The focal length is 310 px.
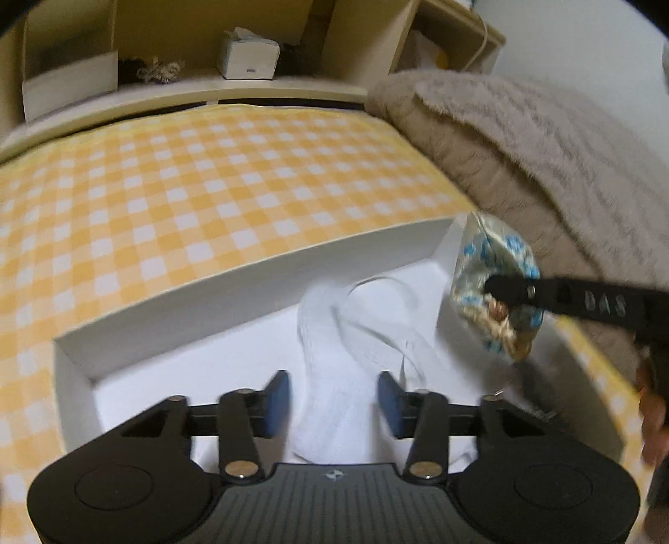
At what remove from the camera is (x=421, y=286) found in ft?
0.877

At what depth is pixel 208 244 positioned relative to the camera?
0.231 metres

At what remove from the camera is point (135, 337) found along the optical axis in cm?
15.0

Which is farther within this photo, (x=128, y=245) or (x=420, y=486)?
(x=128, y=245)

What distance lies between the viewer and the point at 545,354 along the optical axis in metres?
0.220

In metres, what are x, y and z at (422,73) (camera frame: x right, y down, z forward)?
(0.152, -0.397, 0.411)

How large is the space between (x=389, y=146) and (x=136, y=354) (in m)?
0.434

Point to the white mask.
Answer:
(335, 335)

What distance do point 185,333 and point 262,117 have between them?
0.348 meters

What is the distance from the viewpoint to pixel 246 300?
18.9 cm

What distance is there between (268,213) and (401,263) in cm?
12.6

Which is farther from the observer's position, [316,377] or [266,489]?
[316,377]

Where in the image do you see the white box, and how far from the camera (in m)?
(251, 293), 0.187 m

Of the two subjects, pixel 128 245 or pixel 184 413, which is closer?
pixel 184 413

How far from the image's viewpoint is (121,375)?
156 mm

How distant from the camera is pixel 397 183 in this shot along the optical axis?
36.7 centimetres

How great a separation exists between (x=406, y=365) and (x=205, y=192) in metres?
0.232

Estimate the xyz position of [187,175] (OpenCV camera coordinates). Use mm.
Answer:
(-147, -130, 269)

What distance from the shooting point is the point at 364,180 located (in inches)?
13.63
